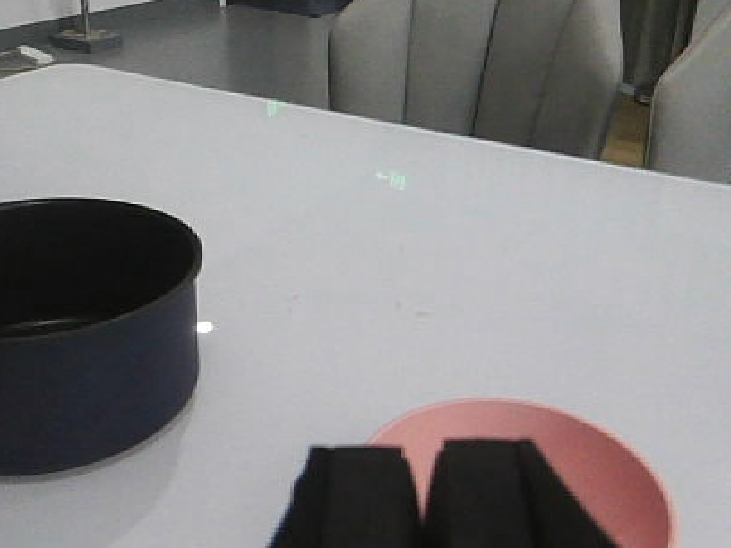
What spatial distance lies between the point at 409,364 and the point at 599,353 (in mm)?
128

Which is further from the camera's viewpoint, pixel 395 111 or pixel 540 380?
pixel 395 111

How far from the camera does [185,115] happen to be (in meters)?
1.00

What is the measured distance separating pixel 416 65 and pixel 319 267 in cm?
86.8

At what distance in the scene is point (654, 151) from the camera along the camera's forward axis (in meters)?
1.22

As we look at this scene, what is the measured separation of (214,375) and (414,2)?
1.05 meters

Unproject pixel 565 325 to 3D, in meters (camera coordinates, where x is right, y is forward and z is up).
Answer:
(0.139, 0.609, -0.036)

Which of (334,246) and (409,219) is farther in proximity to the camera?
(409,219)

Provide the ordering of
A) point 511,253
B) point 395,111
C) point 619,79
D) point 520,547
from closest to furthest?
point 520,547 < point 511,253 < point 619,79 < point 395,111

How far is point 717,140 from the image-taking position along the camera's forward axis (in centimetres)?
122.2

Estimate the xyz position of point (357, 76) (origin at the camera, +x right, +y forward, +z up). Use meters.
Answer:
(-0.013, 1.440, 0.323)

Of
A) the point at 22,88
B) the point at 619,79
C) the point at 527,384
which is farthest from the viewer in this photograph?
the point at 619,79

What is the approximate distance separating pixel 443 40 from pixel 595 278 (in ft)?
2.84

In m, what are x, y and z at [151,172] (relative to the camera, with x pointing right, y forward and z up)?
(-0.201, 0.842, 0.095)

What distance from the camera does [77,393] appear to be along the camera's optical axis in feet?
1.42

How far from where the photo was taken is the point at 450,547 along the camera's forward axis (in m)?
0.09

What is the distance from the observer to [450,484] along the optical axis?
103mm

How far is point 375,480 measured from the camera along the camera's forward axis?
10.3 cm

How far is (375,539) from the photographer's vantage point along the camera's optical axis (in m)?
0.09

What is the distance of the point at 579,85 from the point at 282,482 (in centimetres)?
99.2

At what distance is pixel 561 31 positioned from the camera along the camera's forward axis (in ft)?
4.40

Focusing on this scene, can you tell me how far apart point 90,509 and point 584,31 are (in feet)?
3.55

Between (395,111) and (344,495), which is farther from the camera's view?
(395,111)
